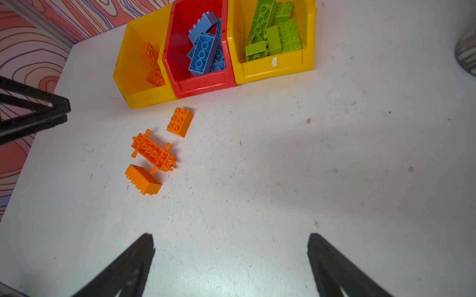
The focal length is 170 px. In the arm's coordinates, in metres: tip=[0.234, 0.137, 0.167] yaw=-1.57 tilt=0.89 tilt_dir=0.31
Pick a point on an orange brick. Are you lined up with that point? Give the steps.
Orange brick: pixel (182, 116)
Where the gripper would land if lowered straight down: (266, 226)
Offset right in the image ≈ -0.140 m
Offset up in the image ≈ 0.179 m
Image right, in the arm's axes = (cos(yaw), sin(yaw)) = (cos(-1.57), sin(-1.57)) = (0.001, -1.000)
Image up, in the arm's axes = (-sin(yaw), cos(yaw)) = (1.000, 0.001)
Move = offset right · image right + offset up · image up = -0.140 · (0.001, -1.000) + 0.179 · (1.000, 0.001) = (0.179, 0.140) m
Goal = tip + move = (0.234, 0.137) + (0.179, 0.140) = (0.413, 0.277) m
Distance to move = √(0.179² + 0.140²) = 0.227 m
Lined up (within 0.02 m)? 0.227 ≥ 0.02, so no
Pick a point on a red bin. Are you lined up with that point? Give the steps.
Red bin: pixel (189, 85)
Where the gripper would land if lowered straight down: (266, 226)
Offset right in the image ≈ -0.114 m
Offset up in the image ≈ 0.223 m
Image right, in the arm's axes = (cos(yaw), sin(yaw)) = (cos(-1.57), sin(-1.57)) = (0.001, -1.000)
Image up, in the arm's axes = (-sin(yaw), cos(yaw)) = (1.000, 0.001)
Move = offset right · image right + offset up · image up = -0.114 · (0.001, -1.000) + 0.223 · (1.000, 0.001) = (0.223, 0.114) m
Goal = tip + move = (0.234, 0.137) + (0.223, 0.114) = (0.457, 0.251) m
Distance to move = √(0.223² + 0.114²) = 0.250 m
Lined up (within 0.02 m)? 0.250 ≥ 0.02, so no
